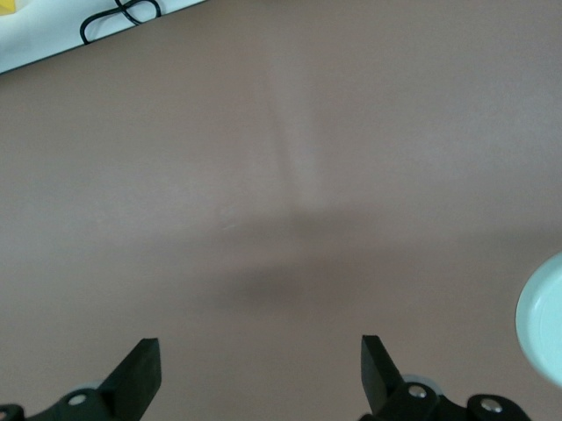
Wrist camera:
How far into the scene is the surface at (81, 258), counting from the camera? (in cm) ~53.6 cm
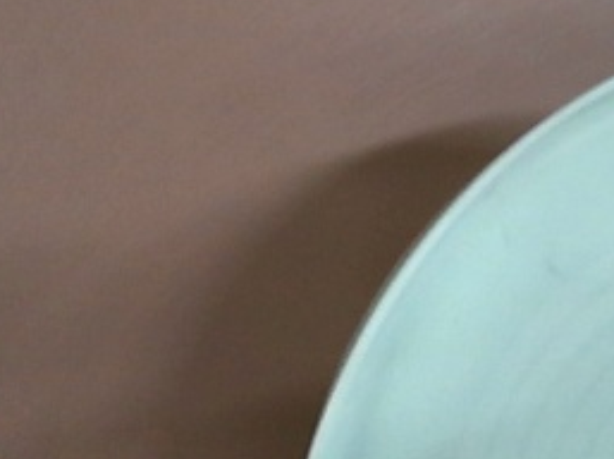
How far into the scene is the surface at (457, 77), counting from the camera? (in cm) ~21.3 cm
